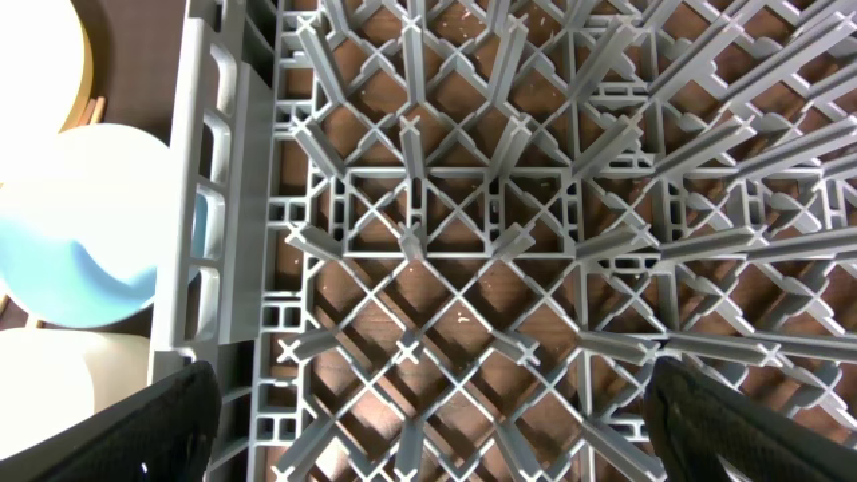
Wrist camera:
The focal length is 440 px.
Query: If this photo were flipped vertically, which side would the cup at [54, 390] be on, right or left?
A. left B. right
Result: A
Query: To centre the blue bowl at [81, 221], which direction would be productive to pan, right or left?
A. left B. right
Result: A
